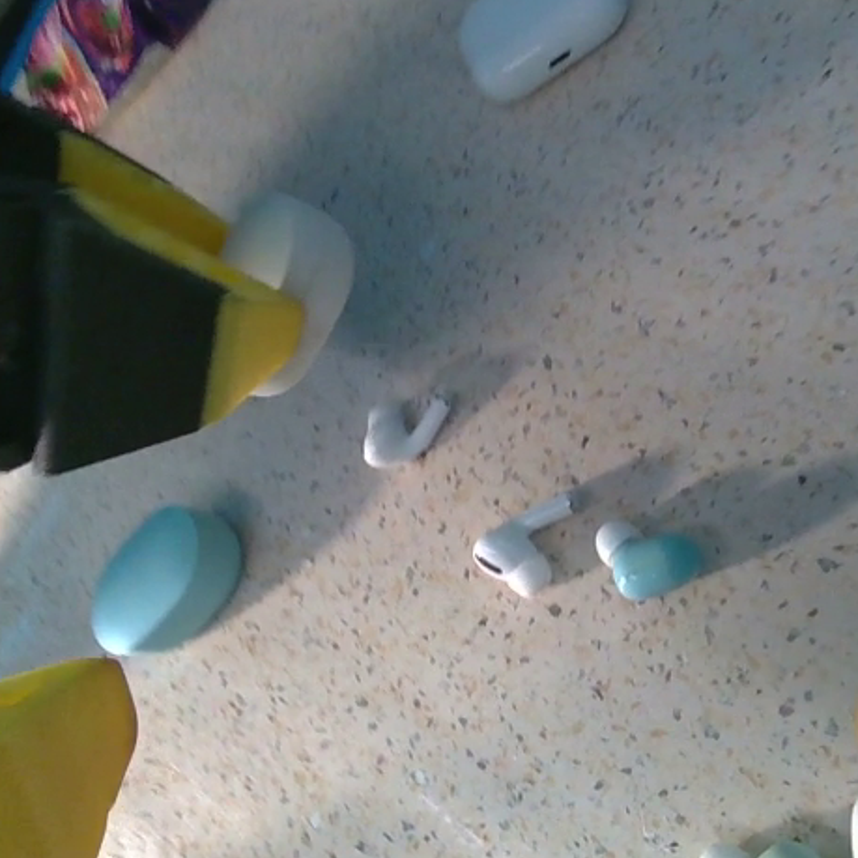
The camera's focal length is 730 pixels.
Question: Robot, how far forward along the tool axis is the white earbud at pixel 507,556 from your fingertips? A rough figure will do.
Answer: roughly 4 inches

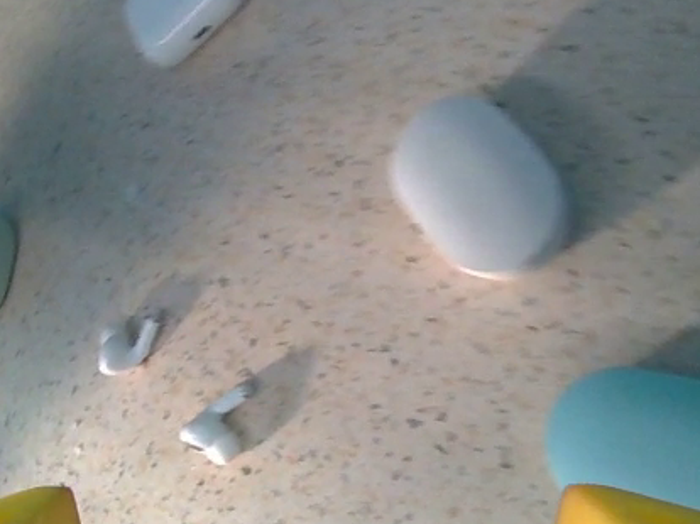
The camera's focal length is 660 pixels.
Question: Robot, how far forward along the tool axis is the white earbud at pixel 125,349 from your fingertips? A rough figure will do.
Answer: roughly 7 inches

